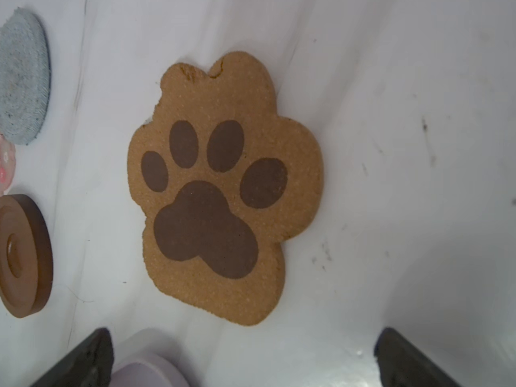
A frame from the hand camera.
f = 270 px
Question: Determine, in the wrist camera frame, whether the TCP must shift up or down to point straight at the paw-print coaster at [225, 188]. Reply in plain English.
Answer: Should be up.

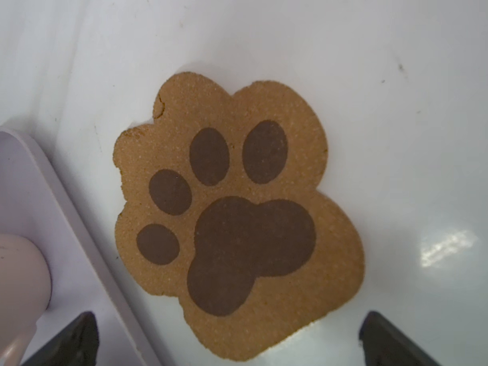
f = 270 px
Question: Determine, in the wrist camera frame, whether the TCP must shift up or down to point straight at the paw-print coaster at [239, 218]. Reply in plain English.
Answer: Should be up.

